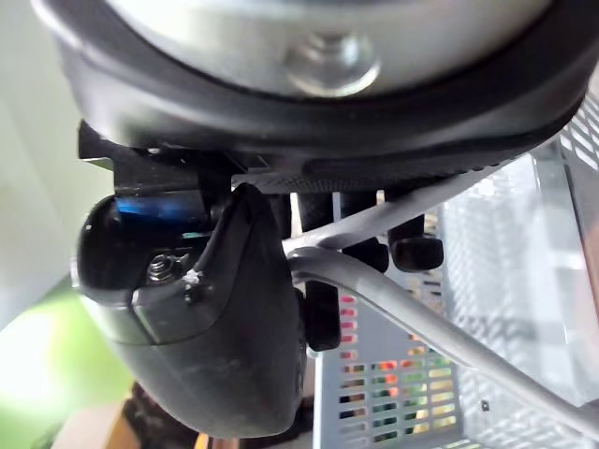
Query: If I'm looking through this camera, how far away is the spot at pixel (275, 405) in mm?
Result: From the lens, the spot at pixel (275, 405) is about 75 mm away.
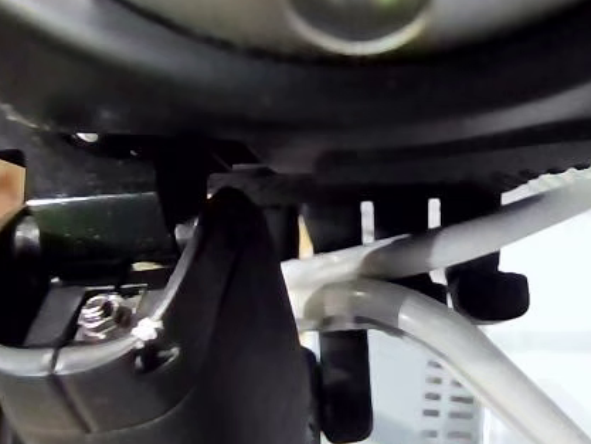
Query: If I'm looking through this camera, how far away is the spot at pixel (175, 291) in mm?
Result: From the lens, the spot at pixel (175, 291) is about 54 mm away.
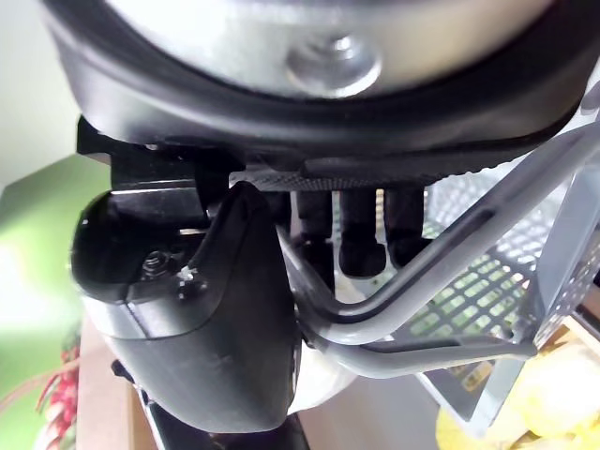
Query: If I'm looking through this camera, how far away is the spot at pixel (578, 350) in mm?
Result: From the lens, the spot at pixel (578, 350) is about 300 mm away.
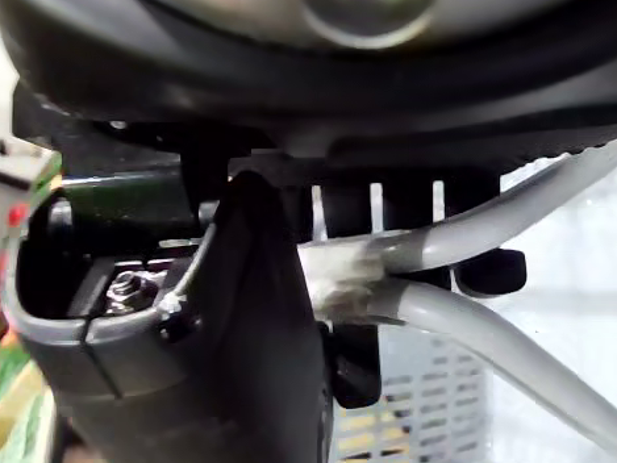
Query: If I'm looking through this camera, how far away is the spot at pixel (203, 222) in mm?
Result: From the lens, the spot at pixel (203, 222) is about 64 mm away.
